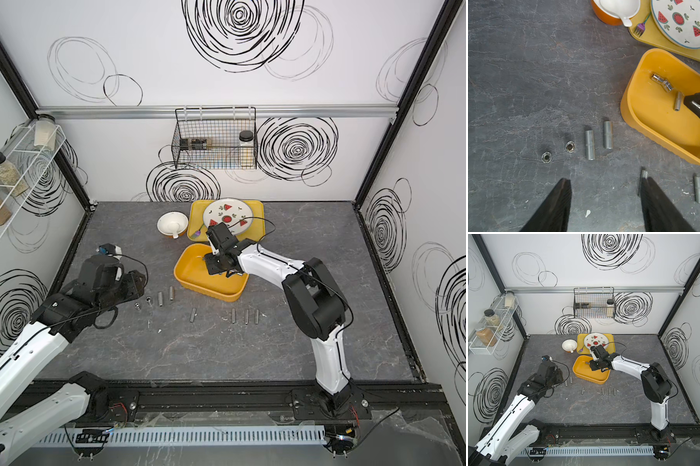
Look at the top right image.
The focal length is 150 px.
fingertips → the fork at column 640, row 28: 37 cm
